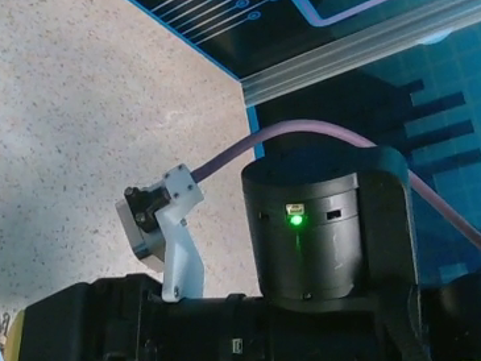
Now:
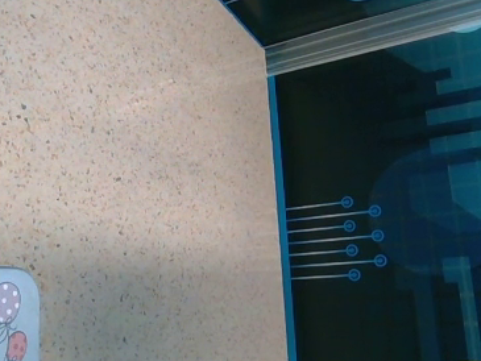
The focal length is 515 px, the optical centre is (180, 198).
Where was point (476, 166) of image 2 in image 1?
[460, 172]
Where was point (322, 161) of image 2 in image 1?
hidden
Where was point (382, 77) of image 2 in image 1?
[358, 95]
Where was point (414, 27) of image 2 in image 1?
[381, 44]
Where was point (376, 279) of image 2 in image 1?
hidden
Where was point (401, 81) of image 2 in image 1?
[376, 97]
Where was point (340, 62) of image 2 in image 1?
[316, 85]
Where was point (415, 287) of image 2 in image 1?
hidden
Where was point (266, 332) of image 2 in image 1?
out of view
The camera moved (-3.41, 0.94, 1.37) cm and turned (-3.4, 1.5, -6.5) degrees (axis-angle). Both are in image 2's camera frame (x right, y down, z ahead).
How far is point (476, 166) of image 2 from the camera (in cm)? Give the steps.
Same point in image 1: (460, 172)
Lens distortion: small
Without the rotation = (460, 172) rotated by (3.4, -1.5, 6.5) degrees = (446, 173)
Disparity in x = 446 - 476 = -30 px
Pixels from centre = 446 - 180 = 266 px
Depth = (focal length * move right - pixels from centre * move ahead) / disparity = (515 * (-3.41) - 266 * 1.37) / (-30) = (-1756.15 - 364.42) / (-30) = -2120.57 / (-30) = 70.7 cm
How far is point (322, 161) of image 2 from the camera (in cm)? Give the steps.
Same point in image 1: hidden, so can't triangulate
Depth ~ 81.2 cm
